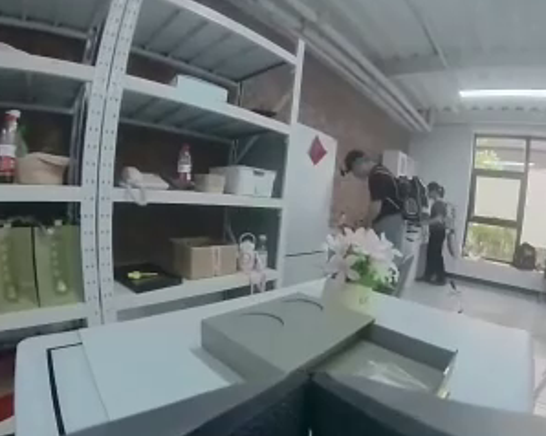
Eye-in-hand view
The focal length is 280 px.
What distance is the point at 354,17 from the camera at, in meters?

About 2.338 meters from the camera.

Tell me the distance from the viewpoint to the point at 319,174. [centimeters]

About 187.4 centimeters.

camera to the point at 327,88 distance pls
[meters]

Its depth is about 2.800 meters.

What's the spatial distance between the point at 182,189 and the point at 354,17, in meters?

2.438 meters or so.

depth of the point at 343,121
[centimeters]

Depth: 306.6 centimeters.

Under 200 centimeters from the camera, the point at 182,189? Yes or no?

yes

